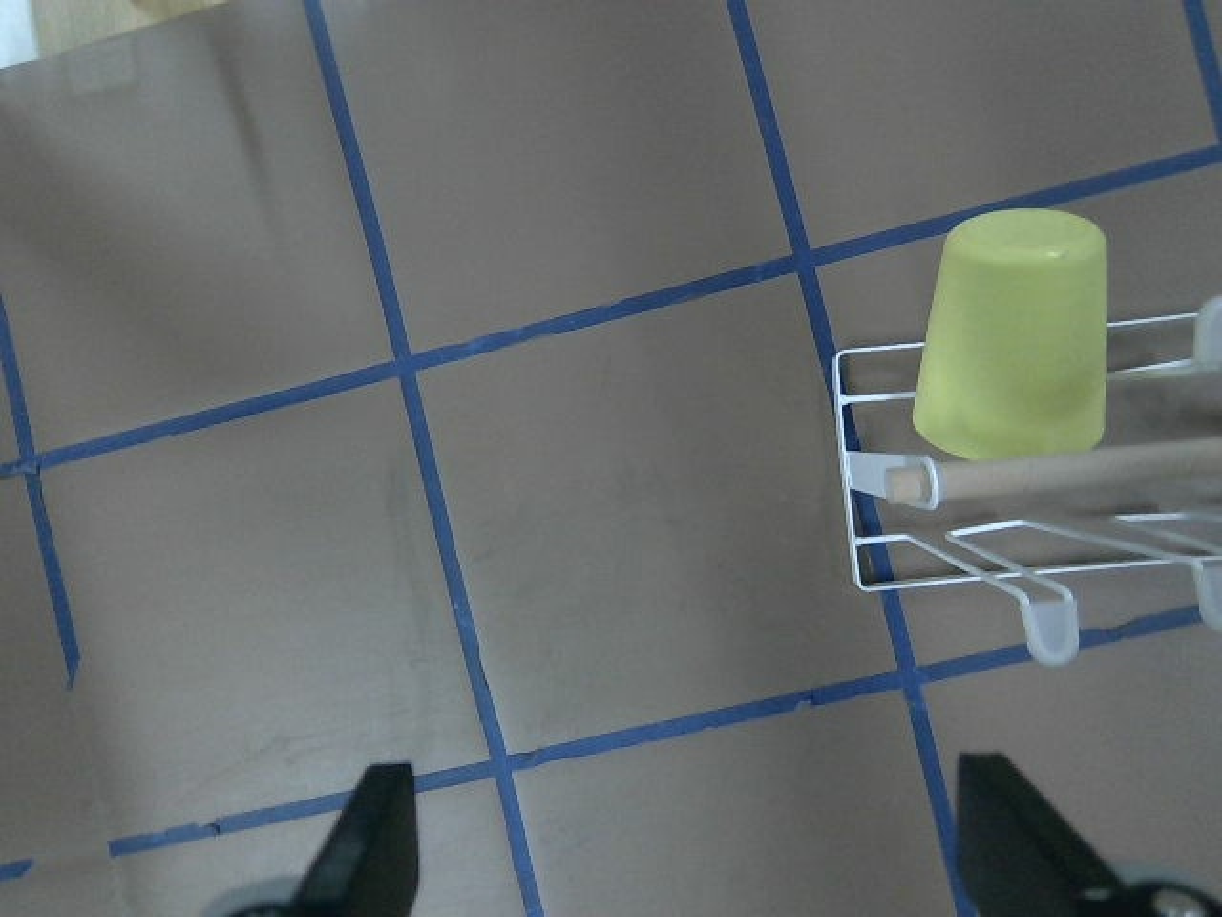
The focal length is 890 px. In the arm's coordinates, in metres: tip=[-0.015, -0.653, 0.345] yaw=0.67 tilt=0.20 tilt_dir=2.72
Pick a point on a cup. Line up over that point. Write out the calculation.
Cup: at (1012, 383)
Going straight down, the gripper lands at: (696, 597)
Gap right in the image ≈ 0.126 m
Gap up in the image ≈ 0.094 m
Image right, in the arm's axes = (cos(yaw), sin(yaw)) = (cos(0.67), sin(0.67)) = (0.784, 0.621)
Image up, in the arm's axes = (-sin(yaw), cos(yaw)) = (-0.621, 0.784)
Move = gap right × image right + gap up × image up = 0.126 × (0.784, 0.621) + 0.094 × (-0.621, 0.784) = (0.040, 0.152) m
New position = tip + move = (-0.015, -0.653) + (0.040, 0.152) = (0.025, -0.501) m
Length of the move = √(0.040² + 0.152²) = 0.157 m
Already lined up (within 0.02 m)? 0.157 ≥ 0.02, so no
